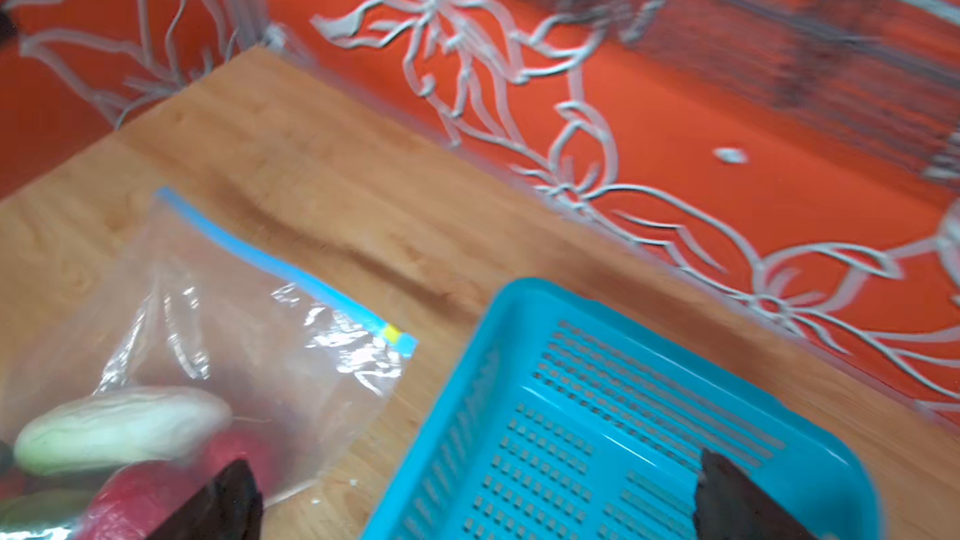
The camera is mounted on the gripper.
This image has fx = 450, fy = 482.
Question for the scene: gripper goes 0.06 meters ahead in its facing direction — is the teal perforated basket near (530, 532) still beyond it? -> Yes
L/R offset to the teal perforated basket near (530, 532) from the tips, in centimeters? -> Looks like 4.2 centimeters to the right.
